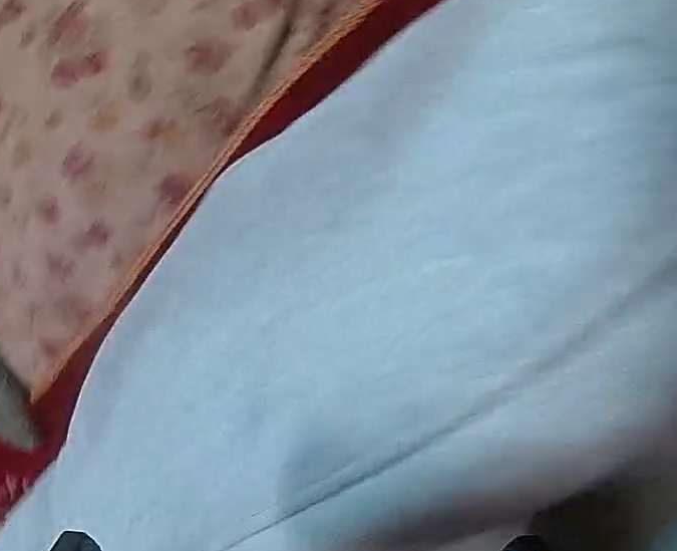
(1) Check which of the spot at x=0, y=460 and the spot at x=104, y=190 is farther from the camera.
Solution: spot at x=0, y=460
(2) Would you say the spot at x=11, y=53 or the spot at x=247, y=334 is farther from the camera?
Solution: spot at x=11, y=53
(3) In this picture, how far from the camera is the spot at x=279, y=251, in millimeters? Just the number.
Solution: 230
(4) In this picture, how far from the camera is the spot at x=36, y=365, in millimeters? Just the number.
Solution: 631
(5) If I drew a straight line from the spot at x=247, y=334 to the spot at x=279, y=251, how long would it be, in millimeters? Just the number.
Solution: 33
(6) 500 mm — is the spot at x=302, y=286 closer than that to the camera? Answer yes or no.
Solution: Yes
